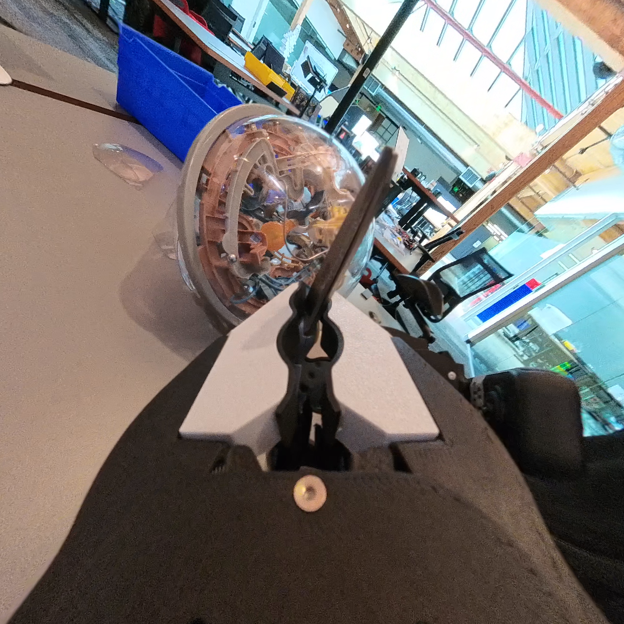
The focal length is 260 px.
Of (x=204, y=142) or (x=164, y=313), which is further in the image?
(x=164, y=313)

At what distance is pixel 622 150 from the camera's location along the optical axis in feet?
9.639

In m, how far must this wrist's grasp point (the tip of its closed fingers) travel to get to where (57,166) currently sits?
0.322

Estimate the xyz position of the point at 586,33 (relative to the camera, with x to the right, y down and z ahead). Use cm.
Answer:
(272.7, -276.2, 259.8)

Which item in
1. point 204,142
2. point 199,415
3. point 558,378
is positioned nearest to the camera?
point 199,415

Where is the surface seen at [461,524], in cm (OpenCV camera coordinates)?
(2.6, 3.7, 4.5)

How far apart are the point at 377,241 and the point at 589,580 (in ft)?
4.868

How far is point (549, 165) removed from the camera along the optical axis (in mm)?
2941

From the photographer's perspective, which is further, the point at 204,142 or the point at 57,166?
the point at 57,166

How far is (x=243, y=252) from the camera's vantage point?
210mm

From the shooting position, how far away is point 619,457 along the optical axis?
21.7 centimetres

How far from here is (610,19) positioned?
97.00 inches

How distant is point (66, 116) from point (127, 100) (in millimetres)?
136

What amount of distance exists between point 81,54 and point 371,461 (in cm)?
370.9

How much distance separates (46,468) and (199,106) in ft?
1.509

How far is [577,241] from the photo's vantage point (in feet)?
12.515

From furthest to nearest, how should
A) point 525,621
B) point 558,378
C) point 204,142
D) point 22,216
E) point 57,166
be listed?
point 57,166 → point 22,216 → point 204,142 → point 558,378 → point 525,621

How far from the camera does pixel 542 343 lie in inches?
123.30

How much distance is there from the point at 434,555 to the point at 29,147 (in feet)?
1.419

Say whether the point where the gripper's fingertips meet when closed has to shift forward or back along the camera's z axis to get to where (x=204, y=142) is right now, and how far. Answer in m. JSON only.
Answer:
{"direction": "forward", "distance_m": 0.039}

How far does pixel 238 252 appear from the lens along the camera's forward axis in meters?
0.208

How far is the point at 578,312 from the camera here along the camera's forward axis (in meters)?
2.698

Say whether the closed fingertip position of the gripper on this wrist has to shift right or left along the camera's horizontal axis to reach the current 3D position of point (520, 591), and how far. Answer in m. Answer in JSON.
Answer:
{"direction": "right", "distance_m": 0.031}

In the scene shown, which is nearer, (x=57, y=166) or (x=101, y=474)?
(x=101, y=474)

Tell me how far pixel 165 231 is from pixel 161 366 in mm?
180

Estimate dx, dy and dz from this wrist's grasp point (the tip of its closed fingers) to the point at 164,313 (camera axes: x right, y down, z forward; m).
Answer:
(-0.135, 0.017, 0.088)

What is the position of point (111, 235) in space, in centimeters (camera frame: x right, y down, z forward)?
(-19.9, -7.6, 25.9)
